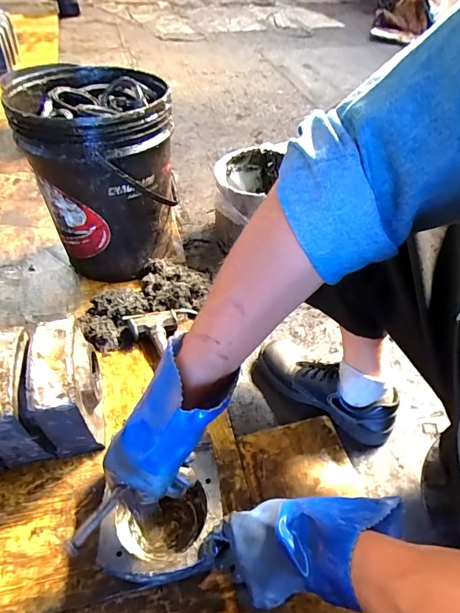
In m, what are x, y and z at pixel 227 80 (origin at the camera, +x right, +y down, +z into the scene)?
(-0.012, -1.482, 2.608)

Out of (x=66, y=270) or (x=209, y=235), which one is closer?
(x=66, y=270)

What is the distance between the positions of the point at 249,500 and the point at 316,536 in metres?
0.249

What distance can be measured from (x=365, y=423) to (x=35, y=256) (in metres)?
0.892

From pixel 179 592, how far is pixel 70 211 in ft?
2.353

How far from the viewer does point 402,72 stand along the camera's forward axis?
23.7 cm

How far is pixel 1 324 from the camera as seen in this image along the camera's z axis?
2.761 ft

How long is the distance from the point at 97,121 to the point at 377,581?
0.763 meters

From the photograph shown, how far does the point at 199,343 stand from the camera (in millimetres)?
336

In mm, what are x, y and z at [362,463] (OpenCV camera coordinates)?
(231, 273, 661)

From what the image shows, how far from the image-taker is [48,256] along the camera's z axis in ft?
3.406

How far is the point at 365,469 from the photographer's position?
0.653 metres

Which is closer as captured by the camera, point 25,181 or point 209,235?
point 209,235

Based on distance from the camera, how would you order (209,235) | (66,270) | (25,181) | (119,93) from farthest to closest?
(25,181)
(209,235)
(66,270)
(119,93)

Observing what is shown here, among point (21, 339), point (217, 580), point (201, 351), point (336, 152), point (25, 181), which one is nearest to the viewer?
point (336, 152)

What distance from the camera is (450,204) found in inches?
10.55

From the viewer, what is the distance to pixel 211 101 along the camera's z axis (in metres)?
2.096

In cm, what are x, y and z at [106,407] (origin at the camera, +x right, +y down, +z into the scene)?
(-22.8, 18.6, 71.3)

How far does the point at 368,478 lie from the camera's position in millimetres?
643

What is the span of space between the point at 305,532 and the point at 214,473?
19.7 cm

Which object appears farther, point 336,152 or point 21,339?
point 21,339

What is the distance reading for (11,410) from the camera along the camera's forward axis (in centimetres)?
52.3

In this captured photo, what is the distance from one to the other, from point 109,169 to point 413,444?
0.760m
